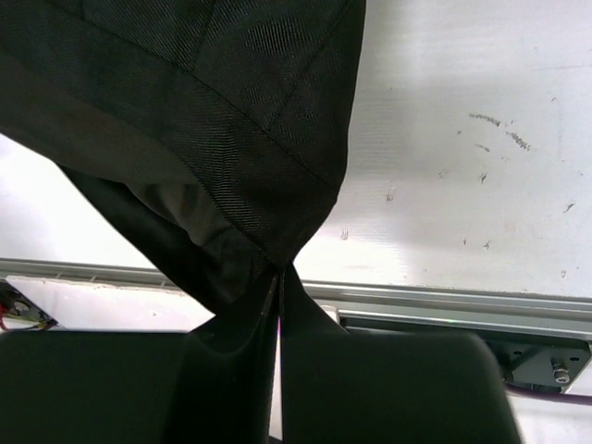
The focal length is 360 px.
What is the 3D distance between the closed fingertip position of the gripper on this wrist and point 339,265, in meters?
0.140

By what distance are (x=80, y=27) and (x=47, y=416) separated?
0.177m

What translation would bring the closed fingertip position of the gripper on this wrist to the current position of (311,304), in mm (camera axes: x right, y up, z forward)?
(10, -4, -52)

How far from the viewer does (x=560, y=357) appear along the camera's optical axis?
0.297m

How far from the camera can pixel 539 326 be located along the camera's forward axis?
28.5 centimetres

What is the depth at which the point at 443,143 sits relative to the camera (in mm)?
189

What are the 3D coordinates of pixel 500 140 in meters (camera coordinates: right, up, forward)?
(0.103, 0.044, 0.181)

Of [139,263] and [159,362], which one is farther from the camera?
[139,263]

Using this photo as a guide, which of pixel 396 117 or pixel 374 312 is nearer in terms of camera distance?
pixel 396 117

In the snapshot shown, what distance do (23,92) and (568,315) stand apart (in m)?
0.376

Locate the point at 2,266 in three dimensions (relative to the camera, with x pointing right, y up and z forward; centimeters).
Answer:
(-35.0, -4.7, 42.6)

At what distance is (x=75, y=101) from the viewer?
174 mm

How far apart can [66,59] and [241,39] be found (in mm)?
89

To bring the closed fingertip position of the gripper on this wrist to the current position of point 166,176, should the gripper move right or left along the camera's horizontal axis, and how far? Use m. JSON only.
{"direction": "left", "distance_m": 0.057}

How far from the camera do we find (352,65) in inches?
5.53

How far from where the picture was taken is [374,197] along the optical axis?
22.6 cm

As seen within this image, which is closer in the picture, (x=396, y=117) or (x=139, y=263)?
(x=396, y=117)

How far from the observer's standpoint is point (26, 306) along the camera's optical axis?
48.3 cm

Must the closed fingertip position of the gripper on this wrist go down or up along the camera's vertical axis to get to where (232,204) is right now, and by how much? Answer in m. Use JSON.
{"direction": "up", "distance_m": 0.025}

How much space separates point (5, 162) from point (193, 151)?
0.760 feet

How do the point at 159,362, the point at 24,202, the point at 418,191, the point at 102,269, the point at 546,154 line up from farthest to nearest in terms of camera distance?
1. the point at 102,269
2. the point at 24,202
3. the point at 418,191
4. the point at 546,154
5. the point at 159,362

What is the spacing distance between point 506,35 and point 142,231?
0.203 metres

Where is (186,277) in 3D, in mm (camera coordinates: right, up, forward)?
(-61, -28, 202)

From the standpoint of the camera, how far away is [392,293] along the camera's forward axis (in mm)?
296

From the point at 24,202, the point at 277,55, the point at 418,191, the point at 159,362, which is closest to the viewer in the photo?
the point at 159,362

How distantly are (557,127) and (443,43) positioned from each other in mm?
70

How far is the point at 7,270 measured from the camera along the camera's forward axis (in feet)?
1.399
